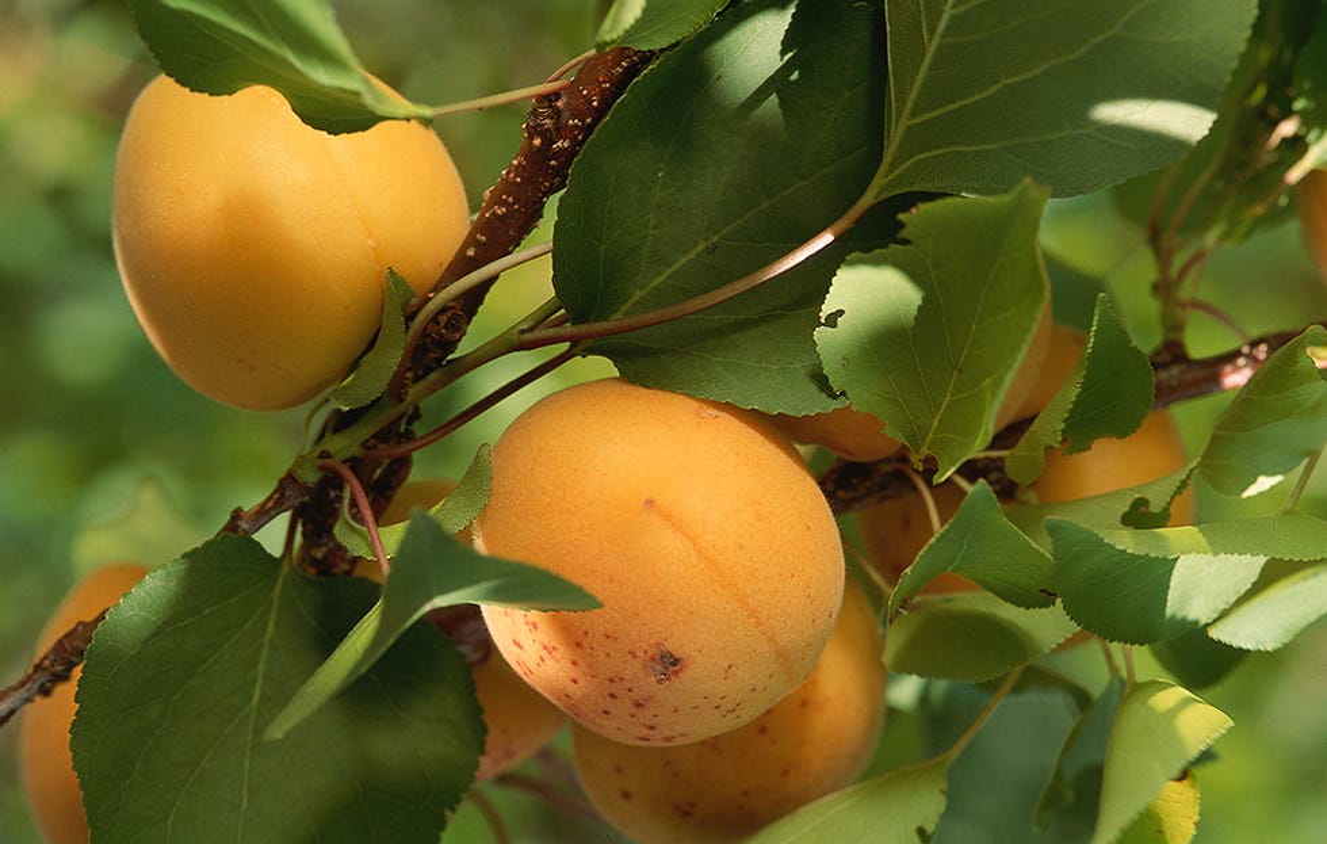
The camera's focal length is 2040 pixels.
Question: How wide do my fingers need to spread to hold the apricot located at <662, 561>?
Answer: 1.9 inches

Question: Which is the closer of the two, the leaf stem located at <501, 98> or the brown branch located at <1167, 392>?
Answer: the leaf stem

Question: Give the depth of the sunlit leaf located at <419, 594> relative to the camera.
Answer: 8.9 inches

